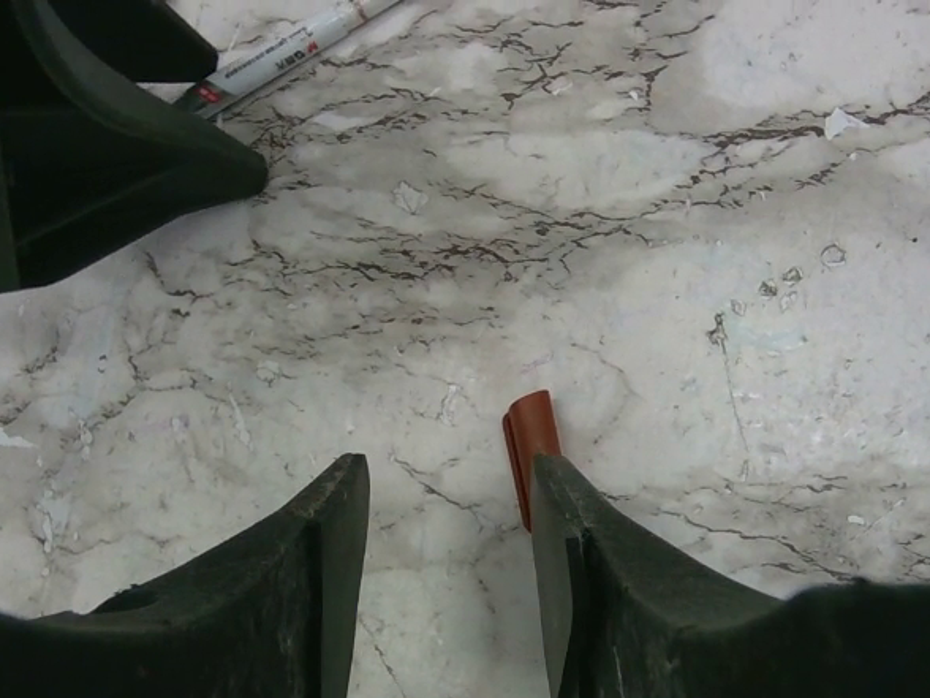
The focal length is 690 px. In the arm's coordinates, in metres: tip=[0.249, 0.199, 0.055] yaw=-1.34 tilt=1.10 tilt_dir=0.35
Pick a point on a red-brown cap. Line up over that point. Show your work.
Red-brown cap: pixel (527, 436)
Going straight down, the gripper lands at: (492, 482)
Gap right in the image ≈ 0.011 m
Gap up in the image ≈ 0.012 m
Image right, in the arm's axes = (cos(yaw), sin(yaw)) = (cos(-1.34), sin(-1.34)) = (0.229, -0.973)
Image up, in the arm's axes = (-sin(yaw), cos(yaw)) = (0.973, 0.229)
Move = gap right · image right + gap up · image up = 0.011 · (0.229, -0.973) + 0.012 · (0.973, 0.229) = (0.014, -0.008) m
New position = tip + move = (0.249, 0.199) + (0.014, -0.008) = (0.263, 0.191) m
Distance to move = √(0.014² + (-0.008)²) = 0.016 m
Lined up already (within 0.02 m)? 0.016 < 0.02, so yes
